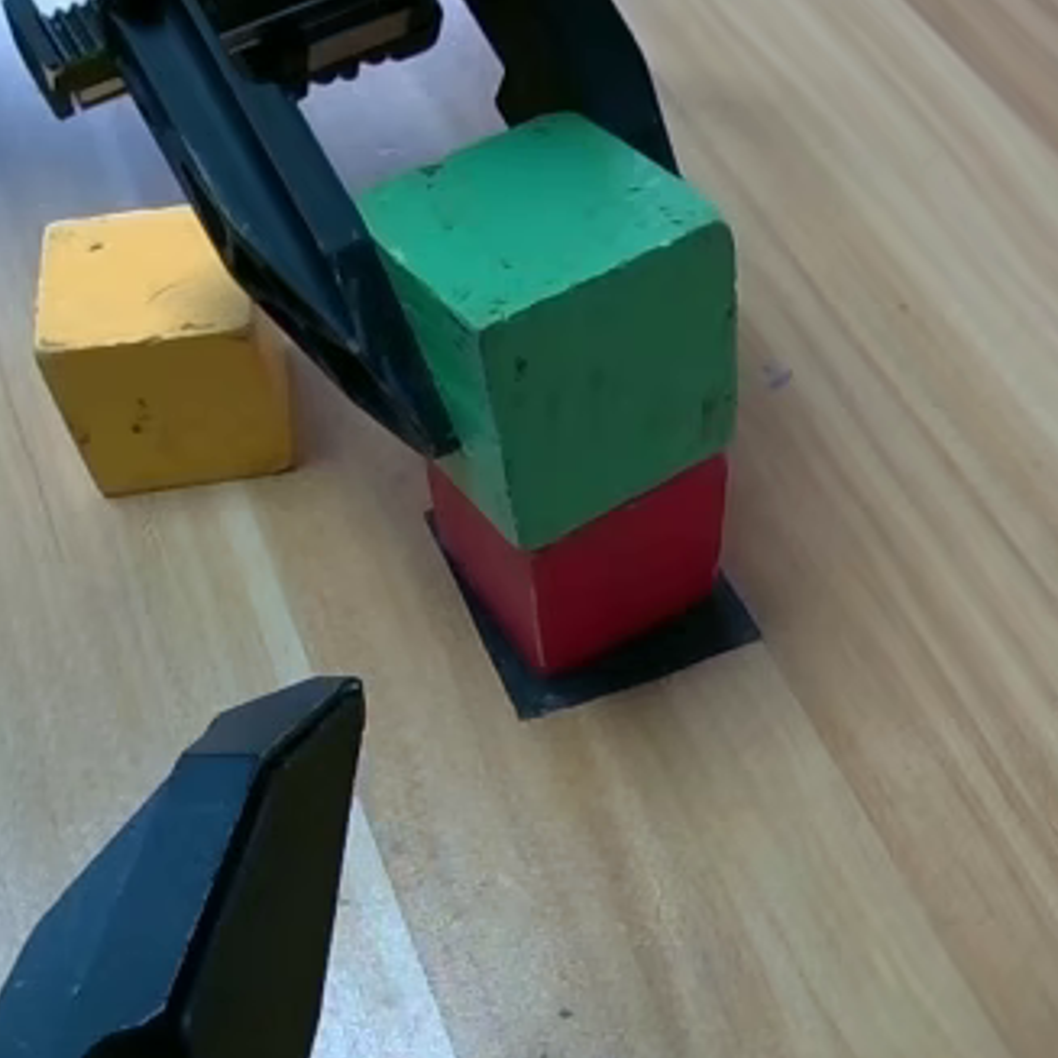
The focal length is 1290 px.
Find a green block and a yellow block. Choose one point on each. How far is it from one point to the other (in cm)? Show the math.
Green block: pixel (558, 270), depth ≈ 17.5 cm
Yellow block: pixel (163, 367), depth ≈ 24.4 cm
Difference in the image plane ≈ 7.8 cm
Depth difference = 24.4 - 17.5 = 6.9 cm
Straight-line distance = √(difference in the image plane² + depth difference²) = √(7.8² + 6.9²) = 10.4 cm
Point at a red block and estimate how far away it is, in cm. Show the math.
Pixel: (574, 600)
Edge pixels: (460, 572), (715, 563)
Size in the image = √((715 - 460)² + (572 - 563)²) = 255 px
Physical size ≈ 4.9 cm
Depth = focal length × physical size / size in the image = 1290 × 4.9 / 255 = 24.8 cm
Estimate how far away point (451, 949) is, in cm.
21.3
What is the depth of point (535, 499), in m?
0.19
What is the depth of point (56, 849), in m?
0.22
